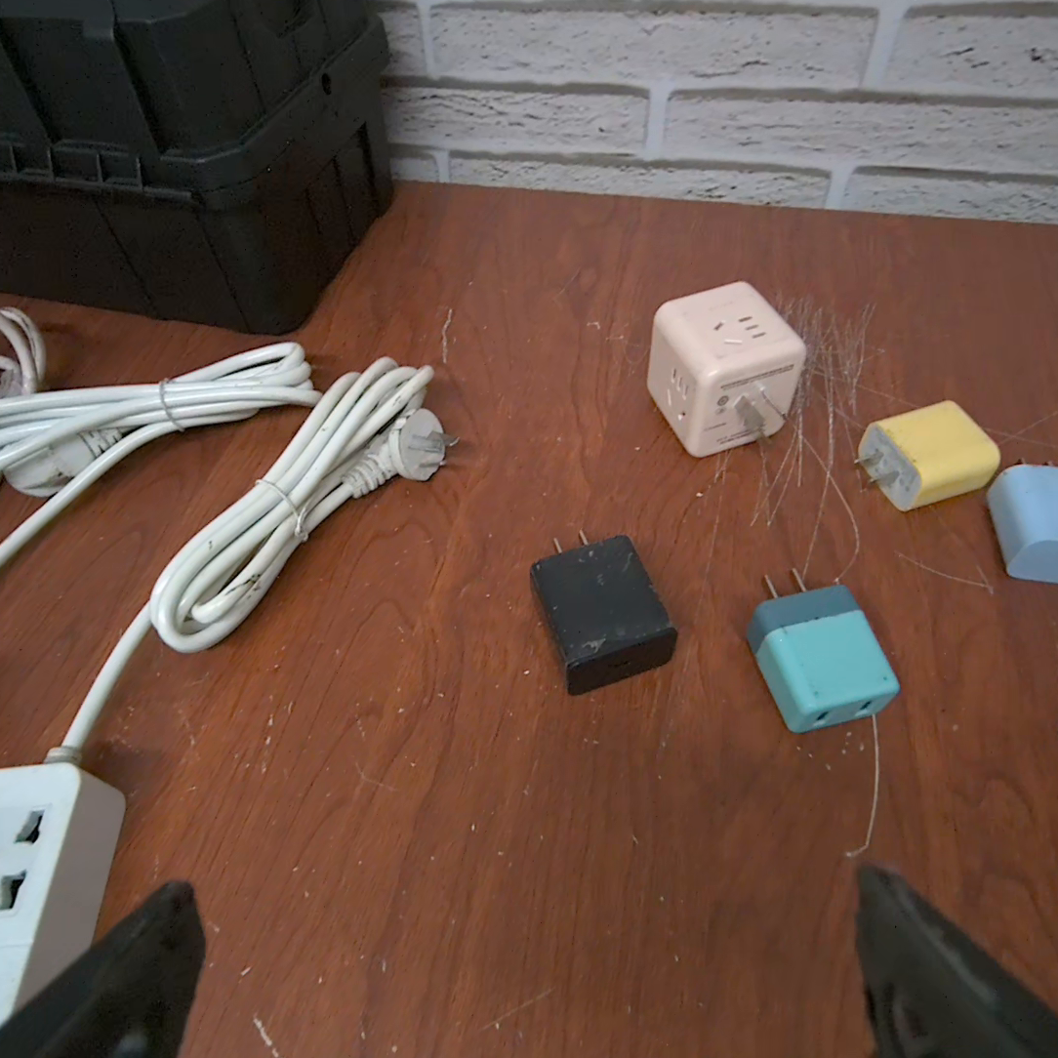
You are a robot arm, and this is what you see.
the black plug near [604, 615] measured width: 47 mm
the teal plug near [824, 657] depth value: 256 mm
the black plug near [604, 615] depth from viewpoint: 265 mm
